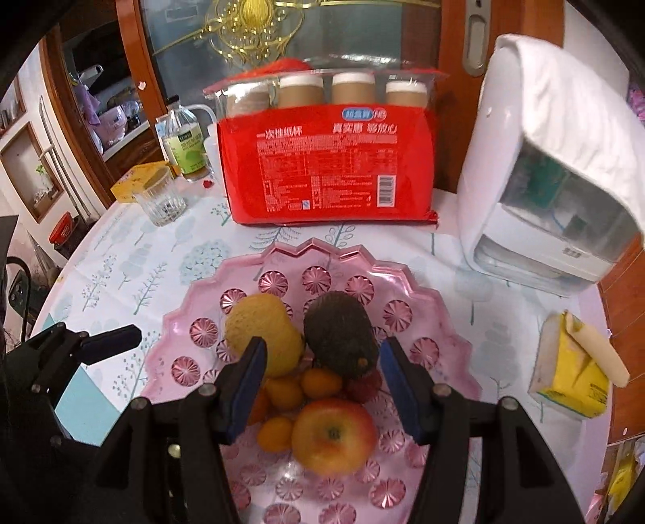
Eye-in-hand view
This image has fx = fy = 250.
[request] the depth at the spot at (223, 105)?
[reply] approx. 24.3 cm
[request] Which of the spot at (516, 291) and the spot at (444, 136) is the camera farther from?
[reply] the spot at (444, 136)
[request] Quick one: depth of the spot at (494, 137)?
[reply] approx. 17.1 cm
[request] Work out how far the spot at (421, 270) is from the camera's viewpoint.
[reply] approx. 29.1 cm
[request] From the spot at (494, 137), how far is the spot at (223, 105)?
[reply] approx. 32.0 cm
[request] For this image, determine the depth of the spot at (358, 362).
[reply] approx. 16.8 cm
